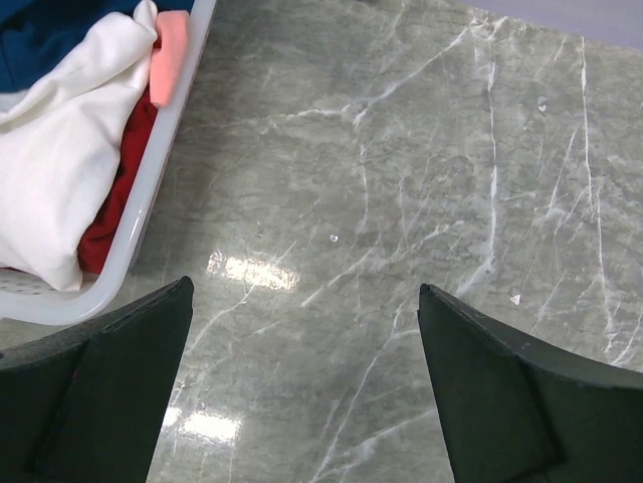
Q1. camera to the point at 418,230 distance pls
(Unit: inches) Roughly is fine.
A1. The depth of the point at 418,230 is 14 in.

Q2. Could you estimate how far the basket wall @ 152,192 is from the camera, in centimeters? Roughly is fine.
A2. The distance between the lens and the basket wall @ 152,192 is 24 cm.

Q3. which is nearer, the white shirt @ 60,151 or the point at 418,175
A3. Out of the white shirt @ 60,151 and the point at 418,175, closest to the camera is the white shirt @ 60,151.

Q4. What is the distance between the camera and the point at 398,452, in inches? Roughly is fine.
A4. The camera is separated from the point at 398,452 by 13 in.

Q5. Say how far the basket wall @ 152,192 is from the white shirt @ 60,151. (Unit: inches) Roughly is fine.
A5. Measured point to point, the basket wall @ 152,192 and the white shirt @ 60,151 are 2 in apart.

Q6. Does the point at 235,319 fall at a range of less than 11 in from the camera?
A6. No.

